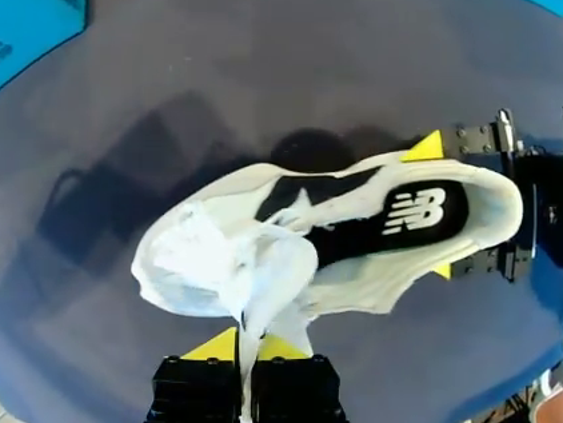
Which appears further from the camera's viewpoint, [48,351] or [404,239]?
[48,351]

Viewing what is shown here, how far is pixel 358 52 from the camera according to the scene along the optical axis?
22.8 cm

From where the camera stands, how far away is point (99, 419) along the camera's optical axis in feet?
0.93

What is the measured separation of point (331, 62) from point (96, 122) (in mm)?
236

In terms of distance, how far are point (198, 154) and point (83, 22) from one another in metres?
0.23

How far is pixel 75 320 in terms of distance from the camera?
0.26 meters

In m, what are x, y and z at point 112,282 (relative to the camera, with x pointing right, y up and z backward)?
(-0.176, -0.074, -0.253)

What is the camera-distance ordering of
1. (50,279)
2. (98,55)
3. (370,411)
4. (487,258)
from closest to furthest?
(487,258)
(98,55)
(50,279)
(370,411)

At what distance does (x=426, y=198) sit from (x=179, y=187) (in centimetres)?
21.2

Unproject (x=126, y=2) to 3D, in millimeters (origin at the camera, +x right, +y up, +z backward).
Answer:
(-161, 237, -213)

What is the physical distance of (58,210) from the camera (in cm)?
24.2

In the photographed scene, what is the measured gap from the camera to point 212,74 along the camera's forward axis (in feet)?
0.75

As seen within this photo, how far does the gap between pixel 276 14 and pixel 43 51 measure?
281 mm

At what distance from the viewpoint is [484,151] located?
16.8cm

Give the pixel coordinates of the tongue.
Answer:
(270, 282)

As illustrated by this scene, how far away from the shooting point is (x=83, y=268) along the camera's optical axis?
251 mm

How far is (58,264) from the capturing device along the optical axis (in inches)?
9.85

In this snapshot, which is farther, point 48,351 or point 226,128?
point 48,351
